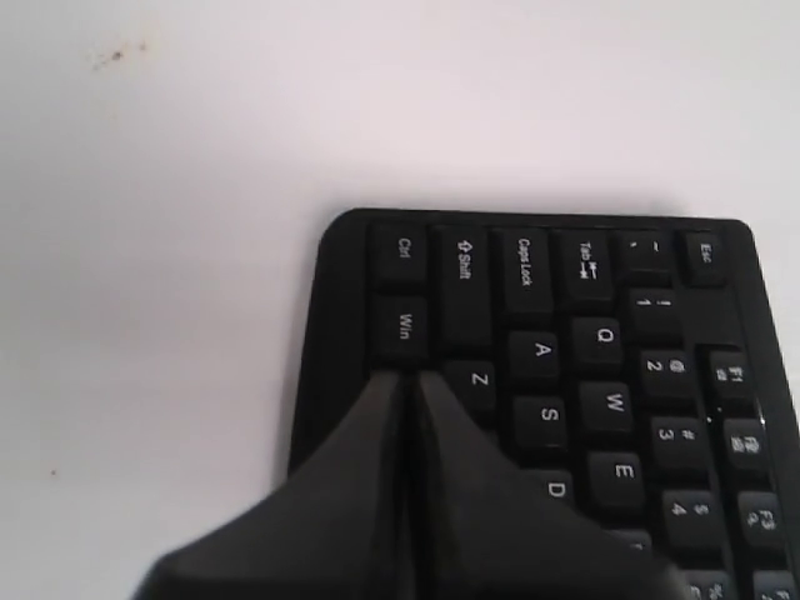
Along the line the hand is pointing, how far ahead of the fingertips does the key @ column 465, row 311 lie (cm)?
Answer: About 6.5 cm
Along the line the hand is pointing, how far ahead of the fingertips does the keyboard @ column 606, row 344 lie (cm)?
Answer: About 6.1 cm
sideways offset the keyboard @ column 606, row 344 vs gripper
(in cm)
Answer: Right by 6.0 cm
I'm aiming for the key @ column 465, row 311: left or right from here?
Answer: Right
